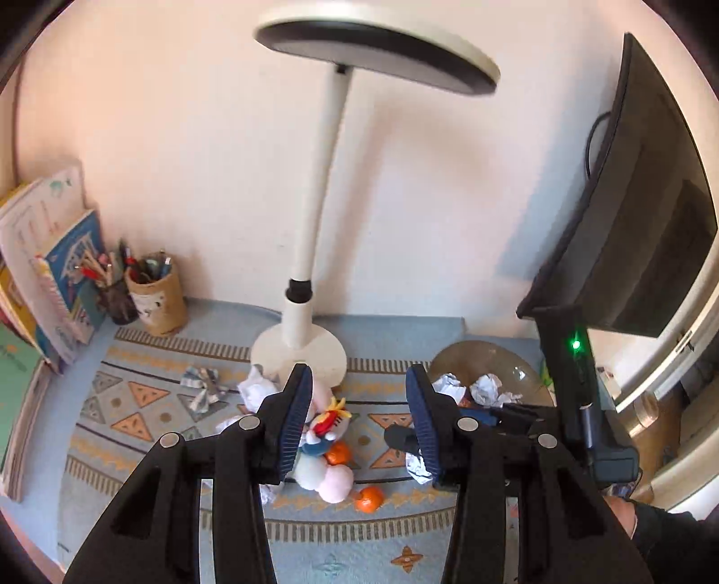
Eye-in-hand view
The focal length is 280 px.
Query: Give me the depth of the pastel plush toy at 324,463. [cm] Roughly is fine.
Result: 30 centimeters
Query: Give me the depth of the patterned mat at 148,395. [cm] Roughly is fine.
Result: 32 centimeters
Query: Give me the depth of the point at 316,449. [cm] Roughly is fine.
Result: 29 centimeters
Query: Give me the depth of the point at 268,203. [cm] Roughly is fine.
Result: 36 centimeters
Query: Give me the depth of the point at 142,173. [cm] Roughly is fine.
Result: 29 centimeters
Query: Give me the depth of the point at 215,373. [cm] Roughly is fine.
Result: 37 centimeters
